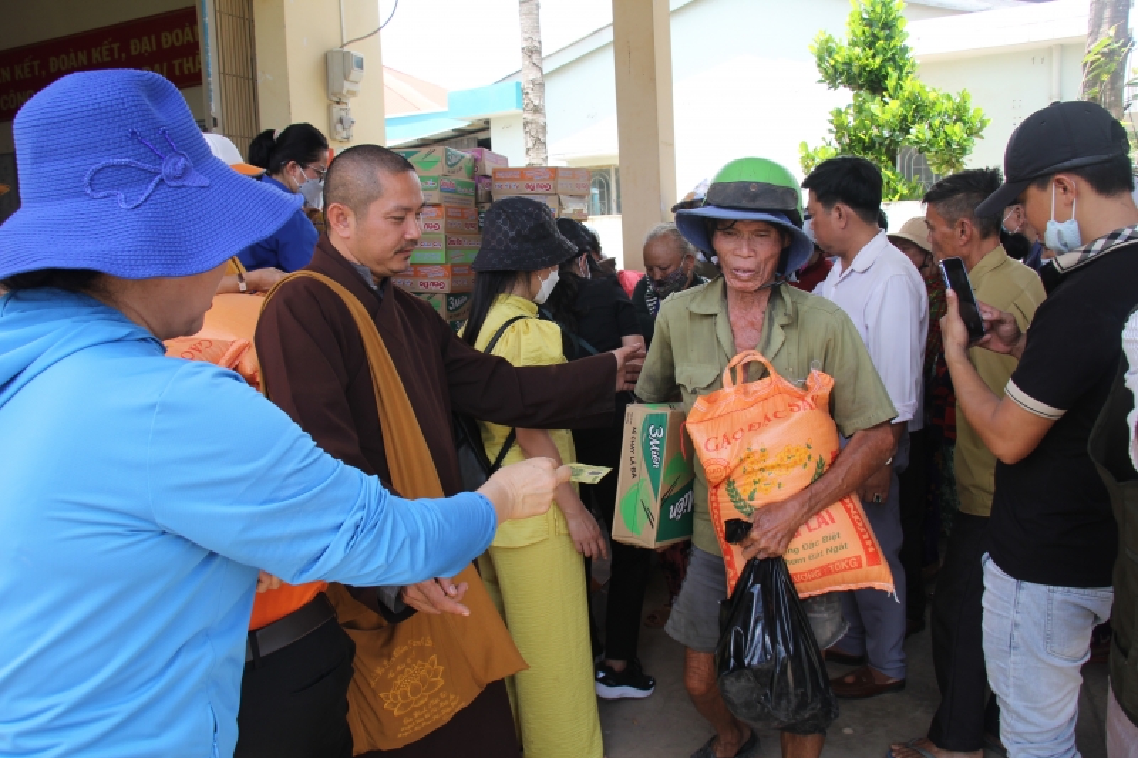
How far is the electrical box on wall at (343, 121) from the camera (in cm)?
677.0
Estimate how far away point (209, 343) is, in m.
2.12
